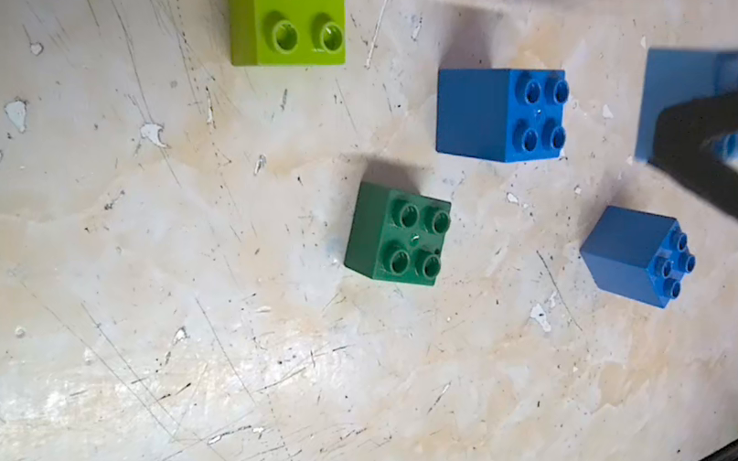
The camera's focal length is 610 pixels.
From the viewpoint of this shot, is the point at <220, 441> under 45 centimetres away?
yes

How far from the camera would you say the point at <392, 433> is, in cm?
26.7 centimetres

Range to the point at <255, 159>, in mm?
207 millimetres

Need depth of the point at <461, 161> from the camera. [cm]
26.4 centimetres

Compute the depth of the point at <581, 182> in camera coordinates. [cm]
31.5 centimetres

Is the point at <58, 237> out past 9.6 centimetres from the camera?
yes

